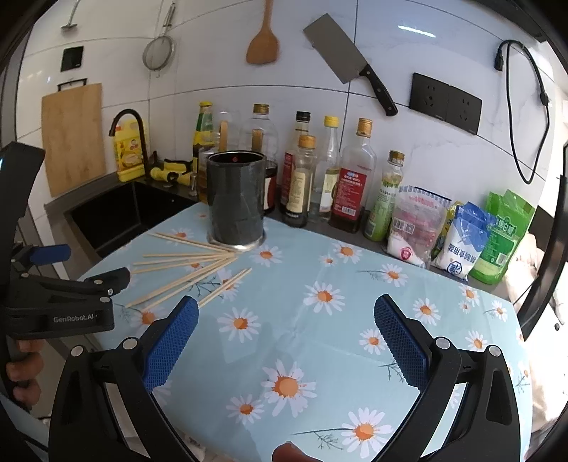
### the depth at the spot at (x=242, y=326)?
Approximately 26.8cm.

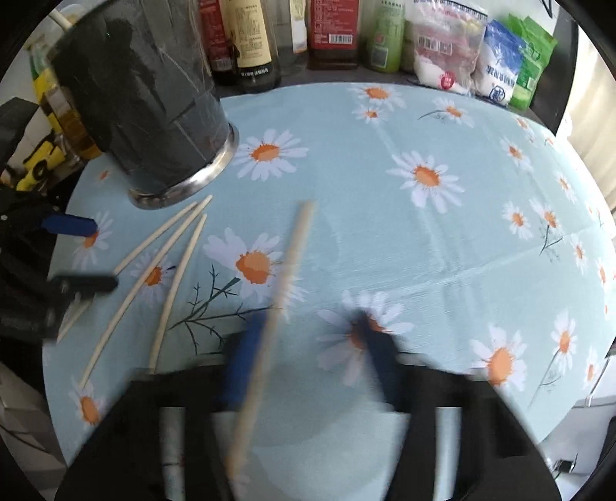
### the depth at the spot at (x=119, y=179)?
Approximately 18.3cm.

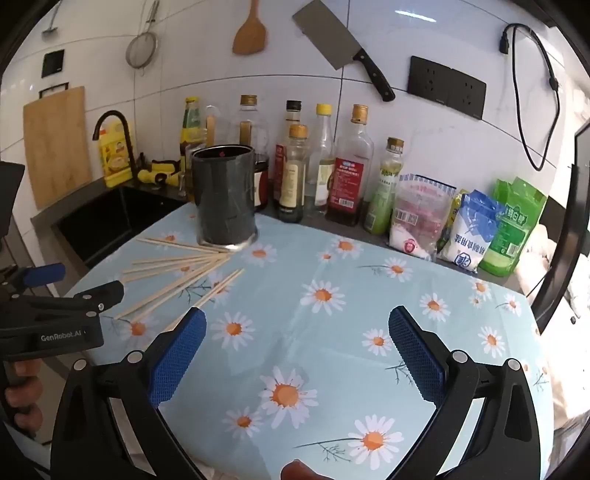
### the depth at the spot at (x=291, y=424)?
Approximately 17.1cm.

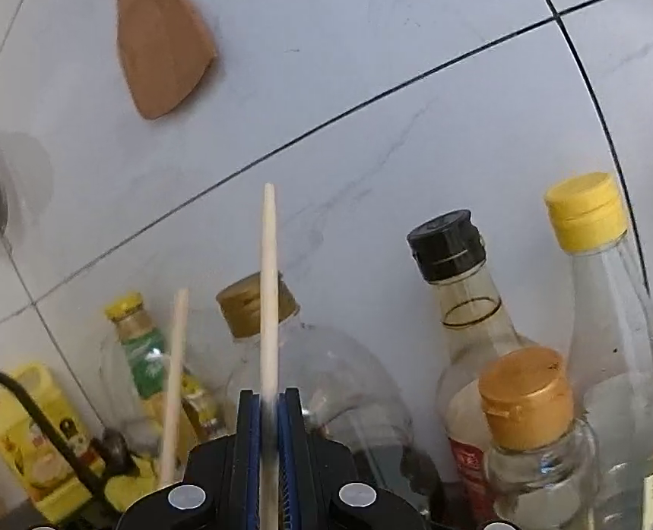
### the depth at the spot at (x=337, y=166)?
Approximately 27.2cm.

